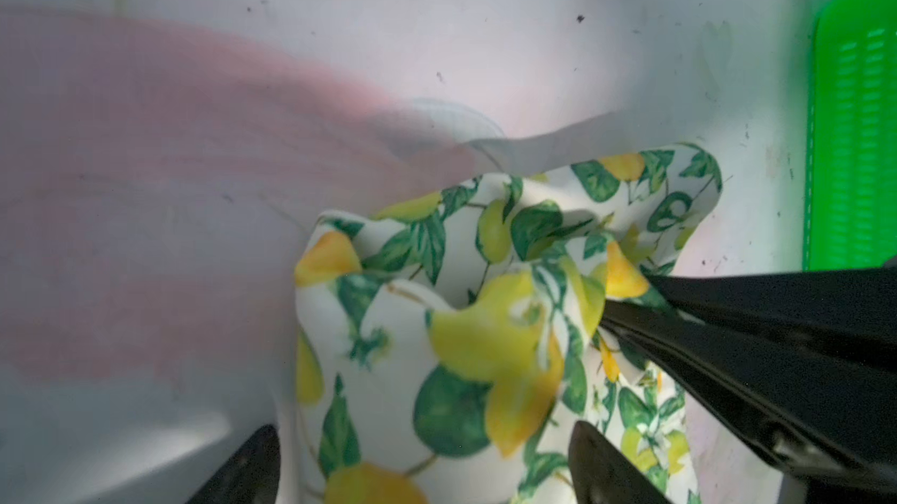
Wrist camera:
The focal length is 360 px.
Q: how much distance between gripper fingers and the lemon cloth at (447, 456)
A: 29 mm
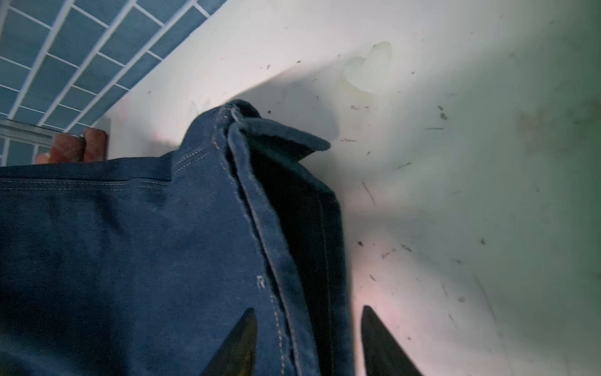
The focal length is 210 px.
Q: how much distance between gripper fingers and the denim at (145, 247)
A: 182 mm
